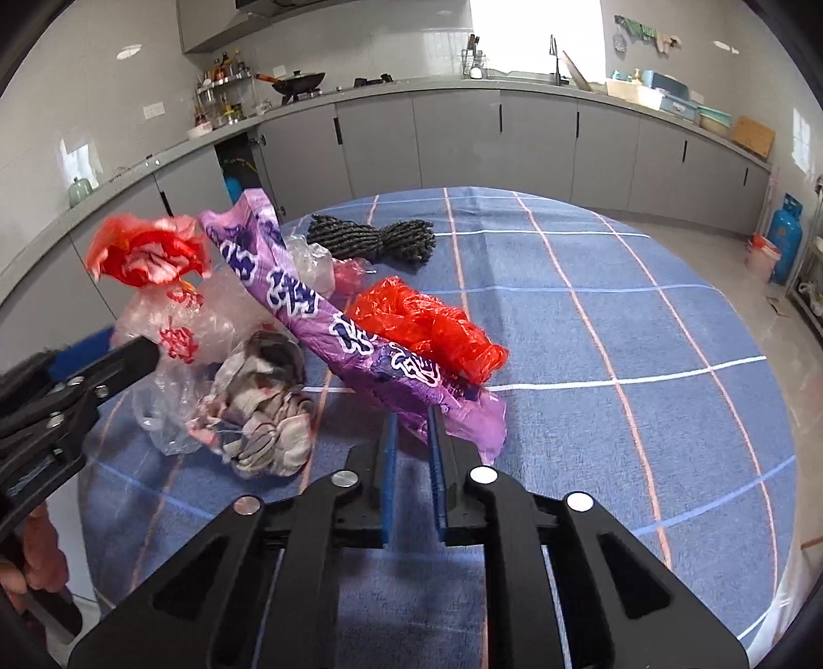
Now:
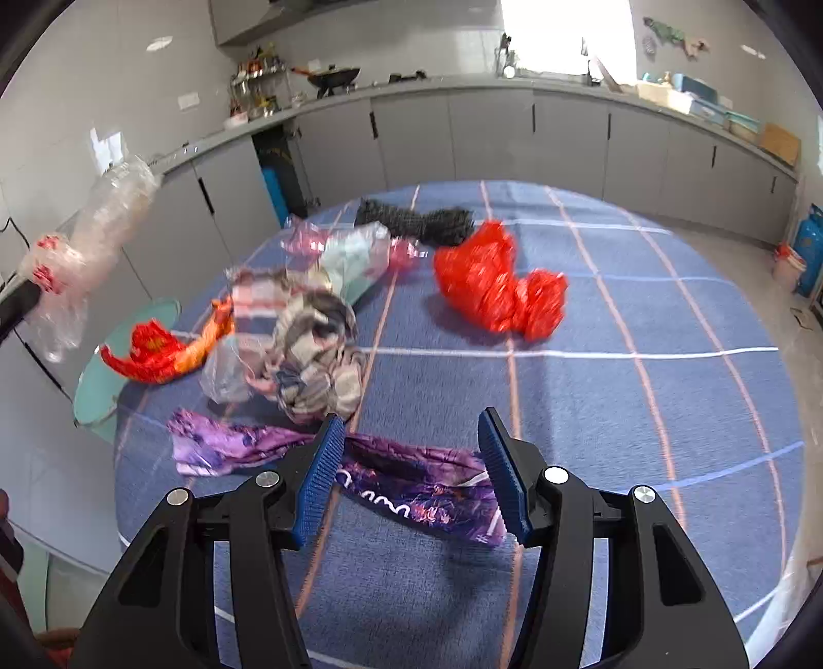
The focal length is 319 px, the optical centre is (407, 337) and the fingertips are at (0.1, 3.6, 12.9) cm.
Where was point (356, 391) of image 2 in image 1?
[305, 442]
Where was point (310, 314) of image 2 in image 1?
[252, 365]
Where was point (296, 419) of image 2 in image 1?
[242, 475]
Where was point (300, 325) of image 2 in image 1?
[241, 376]
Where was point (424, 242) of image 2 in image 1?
[377, 260]
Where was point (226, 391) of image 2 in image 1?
[174, 442]
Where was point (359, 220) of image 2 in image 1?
[311, 237]
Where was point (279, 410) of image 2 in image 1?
[224, 465]
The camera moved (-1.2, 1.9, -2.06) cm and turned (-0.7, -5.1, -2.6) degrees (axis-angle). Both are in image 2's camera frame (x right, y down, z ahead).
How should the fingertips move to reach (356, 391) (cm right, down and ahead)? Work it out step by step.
In image 1: (305, 442)
Lens distortion: too large to triangulate
Depth by eye ≈ 17.3 cm
Right of the camera = (x - centre x) × depth / focal length = (356 - 407) × 17.3 / 319 = -2.8 cm
Down from the camera = (y - centre y) × depth / focal length = (391 - 337) × 17.3 / 319 = 2.9 cm
Offset = (right, down, depth) - fingertips = (-2.8, 2.9, 17.3) - (0.1, 3.6, 12.9) = (-2.9, -0.7, 4.4) cm
Would closing now pinch that exact spot? no
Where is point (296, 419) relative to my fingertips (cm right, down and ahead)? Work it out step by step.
In image 1: (242, 475)
Lens distortion: too large to triangulate
Depth by eye ≈ 15.8 cm
Right of the camera ≈ -5.9 cm
Down from the camera ≈ 4.3 cm
Offset = (right, down, depth) - fingertips = (-5.9, 4.3, 15.8) - (0.1, 3.6, 12.9) = (-6.0, 0.7, 2.9) cm
Would closing now pinch that exact spot? no
